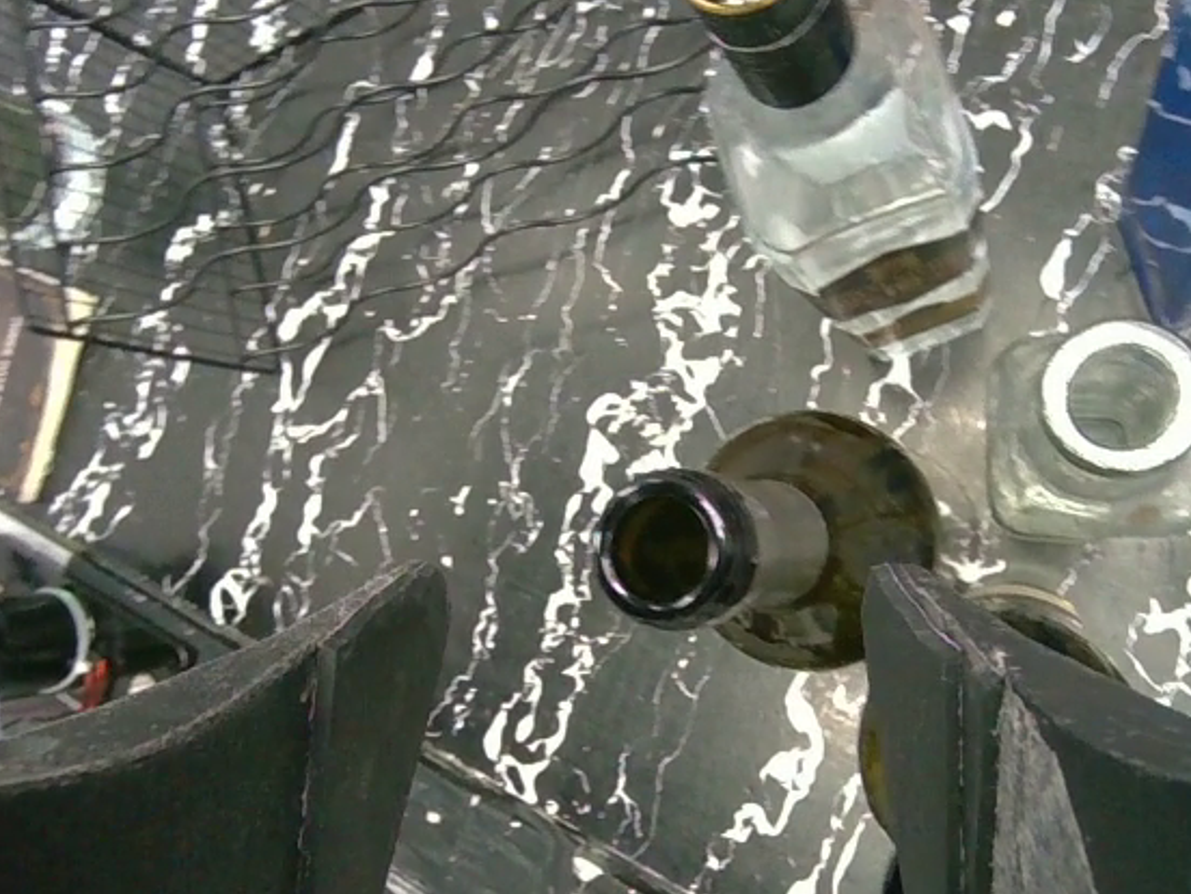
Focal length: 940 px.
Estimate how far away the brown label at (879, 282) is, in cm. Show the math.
Real size ≈ 5.3 cm
Endpoints: (816, 301), (972, 257)
Size in pixels = sqrt((972 - 816)^2 + (301 - 257)^2) = 162 px
Distance = focal length * real size / size in pixels = 940 * 5.3 / 162 = 30.8 cm
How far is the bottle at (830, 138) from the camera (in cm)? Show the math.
Real size ≈ 6.4 cm
Endpoints: (723, 170), (957, 102)
Size in pixels = sqrt((957 - 723)^2 + (170 - 102)^2) = 244 px
Distance = focal length * real size / size in pixels = 940 * 6.4 / 244 = 24.7 cm
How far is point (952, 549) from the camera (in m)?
0.43
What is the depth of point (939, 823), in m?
0.11
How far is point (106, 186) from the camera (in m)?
0.61
